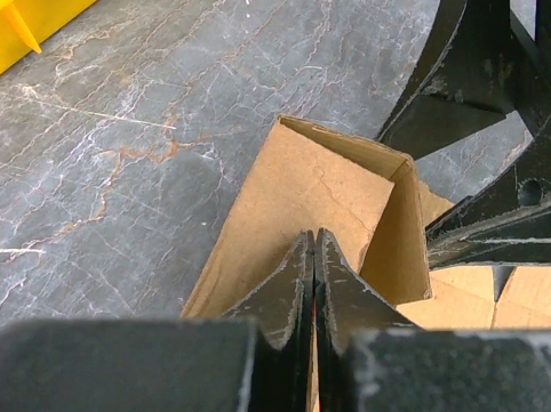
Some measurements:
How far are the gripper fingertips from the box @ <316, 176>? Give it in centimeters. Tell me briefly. roughly 2.4 cm
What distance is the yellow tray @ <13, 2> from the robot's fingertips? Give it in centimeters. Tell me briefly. About 18.6 cm.
